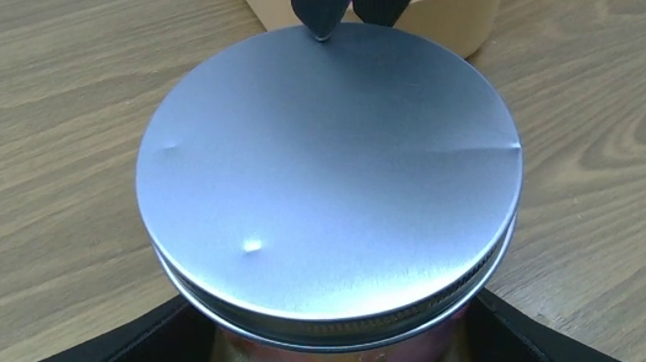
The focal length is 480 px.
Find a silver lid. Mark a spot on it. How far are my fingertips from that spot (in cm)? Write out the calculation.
Where the fingertips would meet: at (338, 297), depth ≈ 14.9 cm
Silver lid: at (327, 187), depth ≈ 9.4 cm
Ahead = object depth − fingertip depth = 9.4 − 14.9 = -5.5 cm
Right of the fingertips ≈ 0.0 cm
Down from the fingertips ≈ -2.8 cm
Total distance = √(ahead² + right² + down²) = √((-5.5)² + 0.0² + (-2.8)²) = 6.2 cm
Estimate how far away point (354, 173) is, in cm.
9.6
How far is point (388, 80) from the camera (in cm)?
10.9
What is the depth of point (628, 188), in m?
0.181
